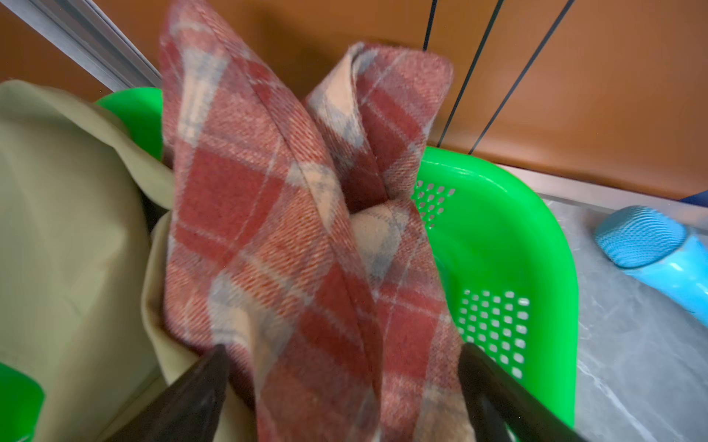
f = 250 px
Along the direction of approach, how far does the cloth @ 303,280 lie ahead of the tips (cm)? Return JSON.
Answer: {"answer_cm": 1.8}
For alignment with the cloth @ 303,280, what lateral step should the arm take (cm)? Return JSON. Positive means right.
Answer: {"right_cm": -1.6}
